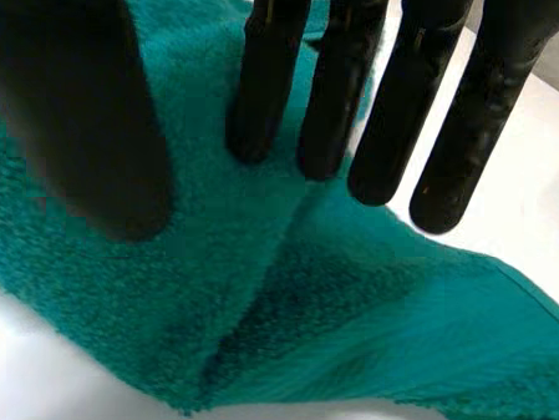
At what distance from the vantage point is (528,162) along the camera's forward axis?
1.298ft

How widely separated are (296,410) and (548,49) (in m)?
0.64

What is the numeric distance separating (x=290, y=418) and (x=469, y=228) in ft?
0.58

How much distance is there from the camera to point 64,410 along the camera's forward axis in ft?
0.44

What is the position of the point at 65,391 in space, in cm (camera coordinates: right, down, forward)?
(-6.1, 5.2, 13.8)

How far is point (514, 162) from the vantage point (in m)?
0.38

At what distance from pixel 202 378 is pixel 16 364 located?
0.174 feet

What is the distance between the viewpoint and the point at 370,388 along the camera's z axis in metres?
0.17

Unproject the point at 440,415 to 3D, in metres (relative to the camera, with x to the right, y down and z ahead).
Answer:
(0.061, 0.078, 0.181)

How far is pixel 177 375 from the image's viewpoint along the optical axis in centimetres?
14.4

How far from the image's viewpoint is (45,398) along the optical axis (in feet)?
0.44

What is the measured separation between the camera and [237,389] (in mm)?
149

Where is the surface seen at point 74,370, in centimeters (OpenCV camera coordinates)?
(-6.1, 4.8, 14.3)

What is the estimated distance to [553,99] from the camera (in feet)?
1.92

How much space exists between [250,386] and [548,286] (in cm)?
20.5

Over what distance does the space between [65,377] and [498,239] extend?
246mm

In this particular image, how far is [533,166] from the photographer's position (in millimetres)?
394
